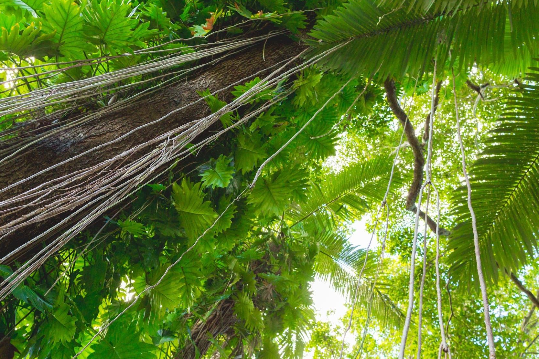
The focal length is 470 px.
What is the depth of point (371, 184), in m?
3.96
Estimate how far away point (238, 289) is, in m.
3.50
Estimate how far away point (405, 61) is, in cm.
279.3
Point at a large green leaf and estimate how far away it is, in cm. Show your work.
Pixel: (348, 191)
Opposite edges: (289, 216), (397, 171)
Apparent size = √((397 - 289)² + (216 - 171)²) = 117 px
True size ≈ 100.0 cm
Depth = focal length · true size / apparent size = 470 · 100.0 / 117 = 401.7 cm
